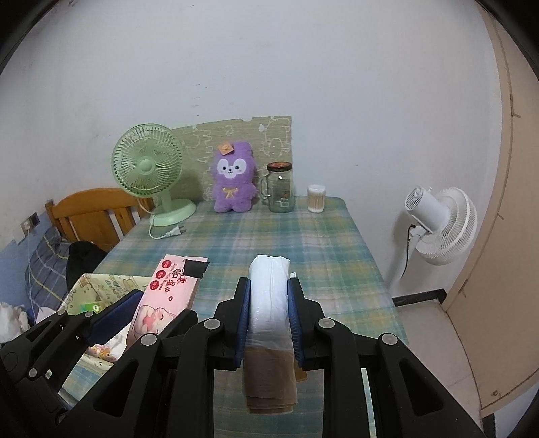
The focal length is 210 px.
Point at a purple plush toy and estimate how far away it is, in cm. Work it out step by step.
Location: (234, 189)
Edge pixels: (213, 177), (253, 176)
Span in pixels = √((253 - 213)² + (177 - 176)²) = 40 px
Physical span ≈ 12.4 cm
Distance from the camera = focal length · physical span / span in pixels = 210 · 12.4 / 40 = 65.1 cm
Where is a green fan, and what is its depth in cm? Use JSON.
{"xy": [147, 155], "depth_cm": 45.8}
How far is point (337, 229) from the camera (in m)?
0.525
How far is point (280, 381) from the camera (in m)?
0.088
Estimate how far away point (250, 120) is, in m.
0.591
